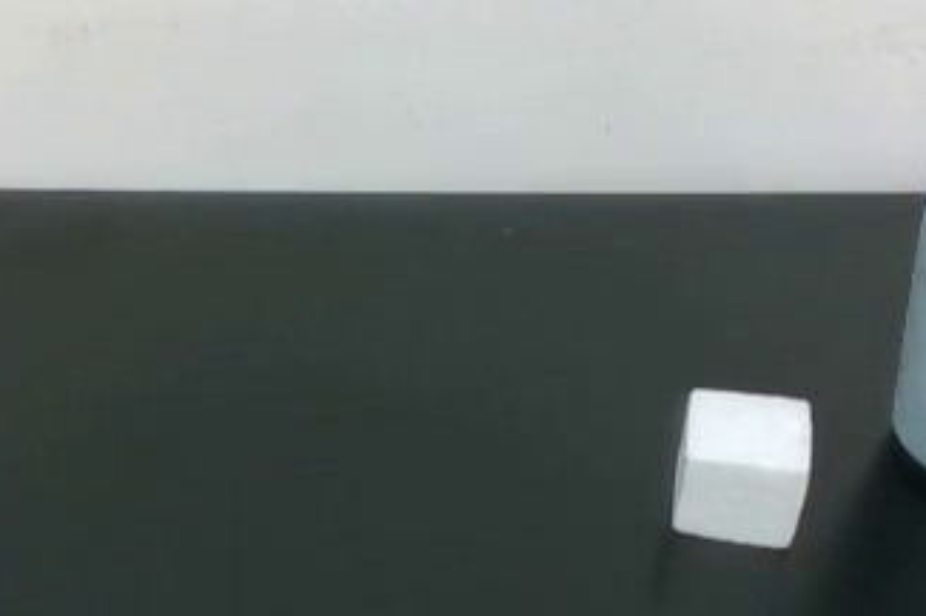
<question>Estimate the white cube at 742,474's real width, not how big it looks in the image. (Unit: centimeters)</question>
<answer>3.5</answer>
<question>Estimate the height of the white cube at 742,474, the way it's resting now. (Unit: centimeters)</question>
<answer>2.8</answer>
